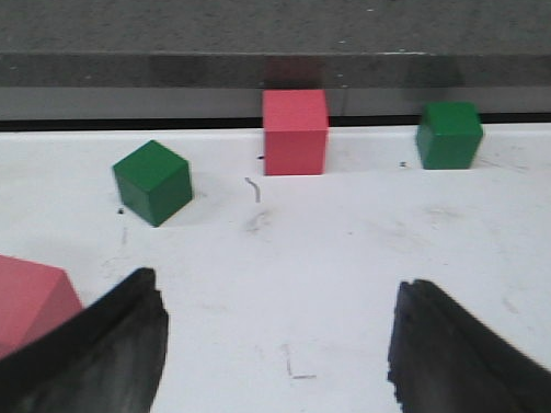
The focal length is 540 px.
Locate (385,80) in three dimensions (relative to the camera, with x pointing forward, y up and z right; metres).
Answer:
(0.534, 0.127, 0.110)

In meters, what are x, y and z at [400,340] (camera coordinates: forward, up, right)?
(0.113, -0.028, 0.026)

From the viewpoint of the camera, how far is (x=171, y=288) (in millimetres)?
449

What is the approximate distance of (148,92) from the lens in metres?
0.548

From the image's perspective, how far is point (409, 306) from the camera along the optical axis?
0.108 m

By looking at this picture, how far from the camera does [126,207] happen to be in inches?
19.88

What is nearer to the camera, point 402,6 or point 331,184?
point 331,184

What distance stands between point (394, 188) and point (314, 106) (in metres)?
0.113

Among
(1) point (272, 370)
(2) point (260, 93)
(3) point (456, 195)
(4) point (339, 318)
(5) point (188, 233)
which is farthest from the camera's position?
(2) point (260, 93)

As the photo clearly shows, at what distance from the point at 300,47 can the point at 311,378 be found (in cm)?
30.1

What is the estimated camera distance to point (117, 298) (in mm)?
98

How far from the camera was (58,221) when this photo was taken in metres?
0.495

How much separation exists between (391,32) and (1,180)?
408 mm

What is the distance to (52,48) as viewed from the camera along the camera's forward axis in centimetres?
50.5

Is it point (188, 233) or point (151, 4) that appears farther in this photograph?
point (151, 4)

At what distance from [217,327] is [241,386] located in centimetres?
5.1

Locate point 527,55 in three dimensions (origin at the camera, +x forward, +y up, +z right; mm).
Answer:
(513, 147, 244)

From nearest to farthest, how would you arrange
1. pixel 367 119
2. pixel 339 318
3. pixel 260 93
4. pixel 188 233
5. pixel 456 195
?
1. pixel 339 318
2. pixel 188 233
3. pixel 456 195
4. pixel 260 93
5. pixel 367 119

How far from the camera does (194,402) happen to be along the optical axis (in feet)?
1.271

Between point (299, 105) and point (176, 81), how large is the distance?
125mm

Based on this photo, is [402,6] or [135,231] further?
[402,6]

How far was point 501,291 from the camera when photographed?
0.450 m

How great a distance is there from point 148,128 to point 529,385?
0.547 meters
